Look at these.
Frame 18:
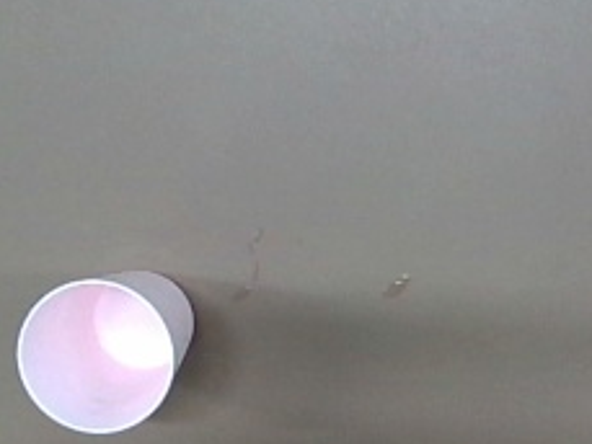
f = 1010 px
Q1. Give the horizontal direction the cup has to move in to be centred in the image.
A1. right

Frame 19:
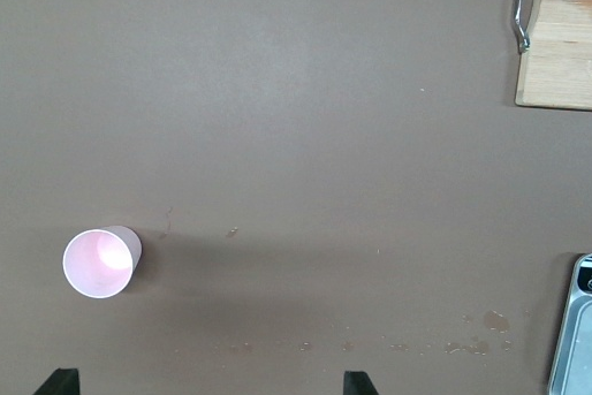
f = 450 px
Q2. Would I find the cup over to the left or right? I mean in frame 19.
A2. left

